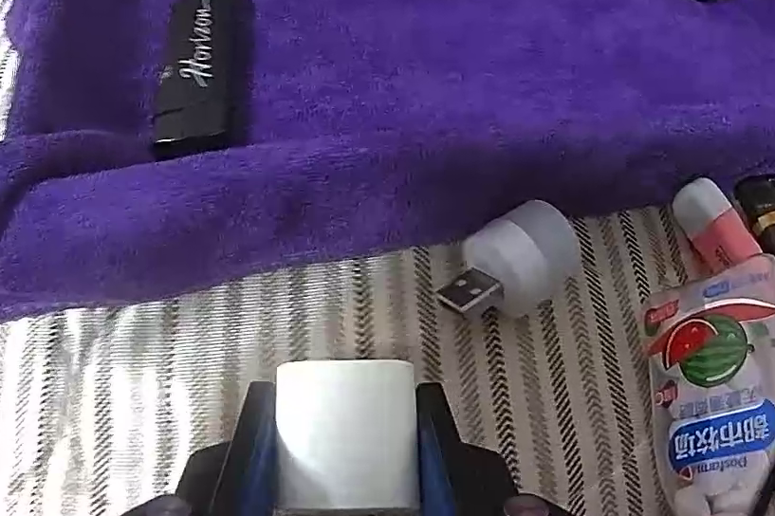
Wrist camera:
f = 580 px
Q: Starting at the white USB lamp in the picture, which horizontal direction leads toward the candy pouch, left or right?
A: right
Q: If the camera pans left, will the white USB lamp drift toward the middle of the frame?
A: no
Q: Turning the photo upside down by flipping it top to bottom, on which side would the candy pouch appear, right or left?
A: right
